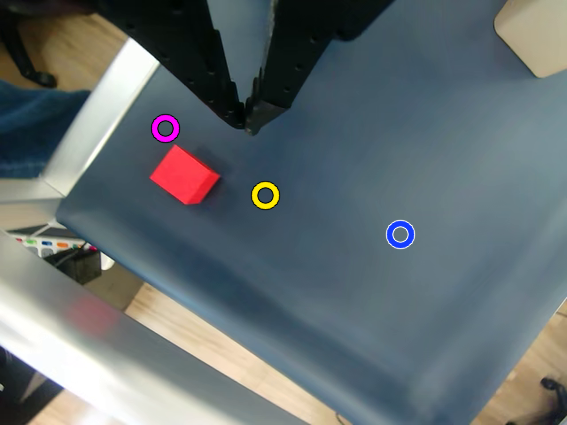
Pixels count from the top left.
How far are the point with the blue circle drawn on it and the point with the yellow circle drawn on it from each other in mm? 106
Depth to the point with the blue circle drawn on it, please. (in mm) 164
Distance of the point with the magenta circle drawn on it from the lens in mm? 152
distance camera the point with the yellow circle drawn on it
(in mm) 158
